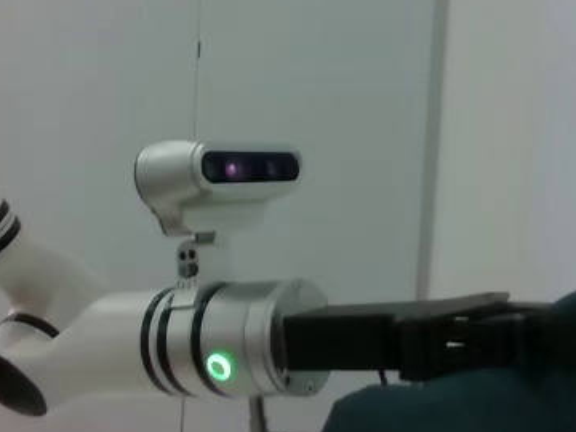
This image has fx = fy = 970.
Give me the depth of the surface at column 391, row 412. Roughly is fine.
Answer:
approximately 35 centimeters
Is the surface at column 423, row 28 more than 97 centimeters from where the picture was taken?
Answer:
yes
How much distance separates the camera from the surface at column 408, row 16? Roughly is fine.
Answer:
approximately 141 centimeters
